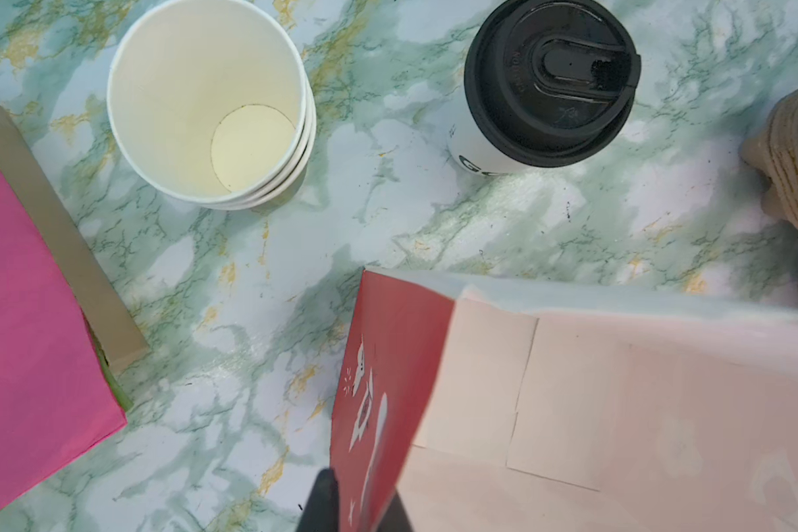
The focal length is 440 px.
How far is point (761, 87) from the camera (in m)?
0.351
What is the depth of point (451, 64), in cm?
34.4
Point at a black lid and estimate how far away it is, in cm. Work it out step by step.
Position in the image: (550, 78)
Edge pixels: (464, 70), (634, 100)
Size in the image = √((634 − 464)² + (100 − 70)²) = 173 px
Real size ≈ 8.3 cm
Distance from the camera = focal length × real size / size in the image = 440 × 8.3 / 173 = 21.1 cm
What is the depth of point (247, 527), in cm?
32.5
